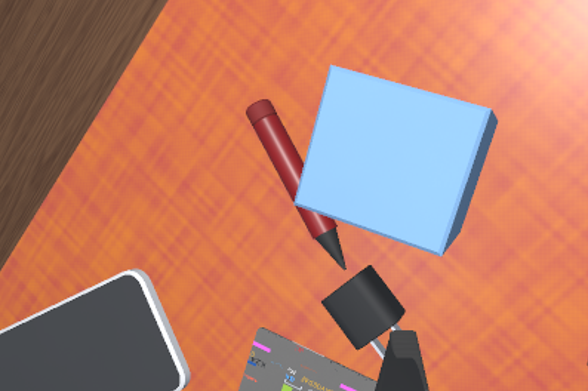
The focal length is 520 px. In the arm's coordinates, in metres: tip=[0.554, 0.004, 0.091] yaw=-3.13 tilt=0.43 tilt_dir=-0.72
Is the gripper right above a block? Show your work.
Block: pixel (394, 159)
Where the gripper would land: (510, 249)
Gap right in the image ≈ -0.040 m
Gap up in the image ≈ 0.040 m
Image right, in the arm's axes = (cos(yaw), sin(yaw)) = (cos(-3.13), sin(-3.13)) = (-1.000, -0.012)
Image up, in the arm's axes = (-sin(yaw), cos(yaw)) = (0.012, -1.000)
Move = gap right × image right + gap up × image up = -0.040 × (-1.000, -0.012) + 0.040 × (0.012, -1.000) = (0.040, -0.040) m
New position = tip + move = (0.554, 0.004) + (0.040, -0.040) = (0.594, -0.036) m
Distance to move = √(0.040² + (-0.040)²) = 0.057 m
Lined up (within 0.02 m)? 0.057 ≥ 0.02, so no
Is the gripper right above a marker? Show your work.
Marker: pixel (291, 174)
Where the gripper would land: (510, 249)
Gap right in the image ≈ -0.102 m
Gap up in the image ≈ 0.032 m
Image right, in the arm's axes = (cos(yaw), sin(yaw)) = (cos(-3.13), sin(-3.13)) = (-1.000, -0.012)
Image up, in the arm's axes = (-sin(yaw), cos(yaw)) = (0.012, -1.000)
Move = gap right × image right + gap up × image up = -0.102 × (-1.000, -0.012) + 0.032 × (0.012, -1.000) = (0.102, -0.031) m
New position = tip + move = (0.554, 0.004) + (0.102, -0.031) = (0.656, -0.027) m
Distance to move = √(0.102² + (-0.031)²) = 0.107 m
Lined up (within 0.02 m)? 0.107 ≥ 0.02, so no
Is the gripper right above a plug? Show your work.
Plug: pixel (365, 308)
Where the gripper would land: (510, 249)
Gap right in the image ≈ -0.061 m
Gap up in the image ≈ -0.027 m
Image right, in the arm's axes = (cos(yaw), sin(yaw)) = (cos(-3.13), sin(-3.13)) = (-1.000, -0.012)
Image up, in the arm's axes = (-sin(yaw), cos(yaw)) = (0.012, -1.000)
Move = gap right × image right + gap up × image up = -0.061 × (-1.000, -0.012) + (-0.027) × (0.012, -1.000) = (0.061, 0.028) m
New position = tip + move = (0.554, 0.004) + (0.061, 0.028) = (0.615, 0.032) m
Distance to move = √(0.061² + 0.028²) = 0.067 m
Lined up (within 0.02 m)? 0.067 ≥ 0.02, so no
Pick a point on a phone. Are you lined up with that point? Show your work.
Phone: pixel (80, 360)
Where the gripper would land: (510, 249)
Gap right in the image ≈ -0.241 m
Gap up in the image ≈ -0.081 m
Image right, in the arm's axes = (cos(yaw), sin(yaw)) = (cos(-3.13), sin(-3.13)) = (-1.000, -0.012)
Image up, in the arm's axes = (-sin(yaw), cos(yaw)) = (0.012, -1.000)
Move = gap right × image right + gap up × image up = -0.241 × (-1.000, -0.012) + (-0.081) × (0.012, -1.000) = (0.240, 0.084) m
New position = tip + move = (0.554, 0.004) + (0.240, 0.084) = (0.794, 0.088) m
Distance to move = √(0.240² + 0.084²) = 0.254 m
Lined up (within 0.02 m)? 0.254 ≥ 0.02, so no
